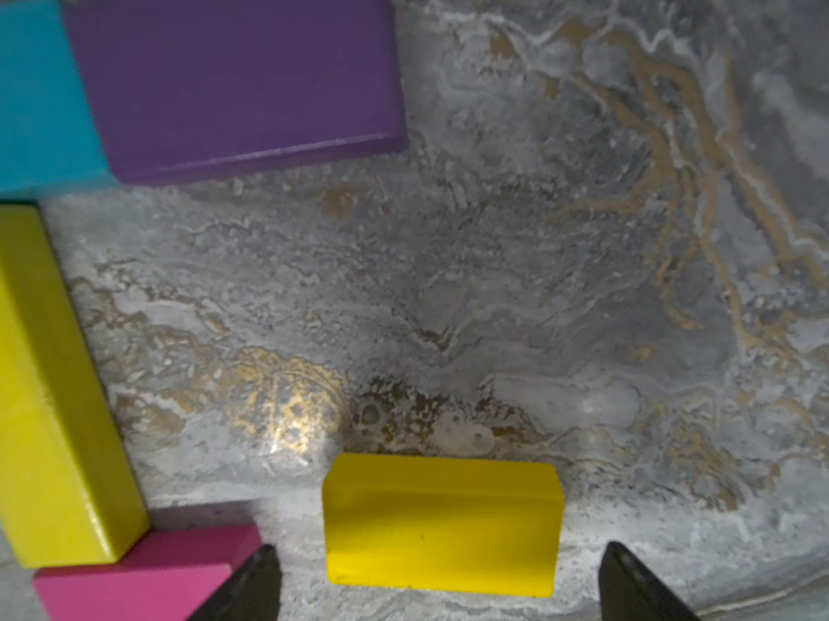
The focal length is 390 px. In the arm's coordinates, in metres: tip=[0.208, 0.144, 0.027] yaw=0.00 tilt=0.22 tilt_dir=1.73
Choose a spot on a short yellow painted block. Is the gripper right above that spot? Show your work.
Short yellow painted block: pixel (440, 523)
Going straight down, the gripper lands at: (448, 546)
Gap right in the image ≈ -0.002 m
Gap up in the image ≈ 0.006 m
Image right, in the arm's axes = (cos(yaw), sin(yaw)) = (cos(0.00), sin(0.00)) = (1.000, 0.000)
Image up, in the arm's axes = (-sin(yaw), cos(yaw)) = (0.000, 1.000)
Move = gap right * image right + gap up * image up = -0.002 * (1.000, 0.000) + 0.006 * (0.000, 1.000) = (-0.002, 0.006) m
New position = tip + move = (0.208, 0.144) + (-0.002, 0.006) = (0.206, 0.150) m
Distance to move = sqrt((-0.002)^2 + 0.006^2) = 0.006 m
Lined up (within 0.02 m)? 0.006 < 0.02, so yes
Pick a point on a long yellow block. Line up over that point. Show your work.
Long yellow block: pixel (14, 377)
Going straight down, the gripper lands at: (448, 546)
Gap right in the image ≈ -0.106 m
Gap up in the image ≈ 0.040 m
Image right, in the arm's axes = (cos(yaw), sin(yaw)) = (cos(0.00), sin(0.00)) = (1.000, 0.000)
Image up, in the arm's axes = (-sin(yaw), cos(yaw)) = (0.000, 1.000)
Move = gap right * image right + gap up * image up = -0.106 * (1.000, 0.000) + 0.040 * (0.000, 1.000) = (-0.106, 0.040) m
New position = tip + move = (0.208, 0.144) + (-0.106, 0.040) = (0.102, 0.184) m
Distance to move = sqrt((-0.106)^2 + 0.040^2) = 0.113 m
Lined up already (within 0.02 m)? 0.113 >= 0.02, so no
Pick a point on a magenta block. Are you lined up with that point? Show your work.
Magenta block: pixel (142, 590)
Going straight down, the gripper lands at: (448, 546)
Gap right in the image ≈ -0.086 m
Gap up in the image ≈ -0.019 m
Image right, in the arm's axes = (cos(yaw), sin(yaw)) = (cos(0.00), sin(0.00)) = (1.000, 0.000)
Image up, in the arm's axes = (-sin(yaw), cos(yaw)) = (0.000, 1.000)
Move = gap right * image right + gap up * image up = -0.086 * (1.000, 0.000) + (-0.019) * (0.000, 1.000) = (-0.086, -0.019) m
New position = tip + move = (0.208, 0.144) + (-0.086, -0.019) = (0.122, 0.125) m
Distance to move = sqrt((-0.086)^2 + (-0.019)^2) = 0.088 m
Lined up (within 0.02 m)? 0.088 >= 0.02, so no
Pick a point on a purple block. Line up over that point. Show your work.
Purple block: pixel (239, 84)
Going straight down, the gripper lands at: (448, 546)
Gap right in the image ≈ -0.042 m
Gap up in the image ≈ 0.099 m
Image right, in the arm's axes = (cos(yaw), sin(yaw)) = (cos(0.00), sin(0.00)) = (1.000, 0.000)
Image up, in the arm's axes = (-sin(yaw), cos(yaw)) = (0.000, 1.000)
Move = gap right * image right + gap up * image up = -0.042 * (1.000, 0.000) + 0.099 * (0.000, 1.000) = (-0.042, 0.099) m
New position = tip + move = (0.208, 0.144) + (-0.042, 0.099) = (0.166, 0.243) m
Distance to move = sqrt((-0.042)^2 + 0.099^2) = 0.108 m
Lined up already (within 0.02 m)? 0.108 >= 0.02, so no
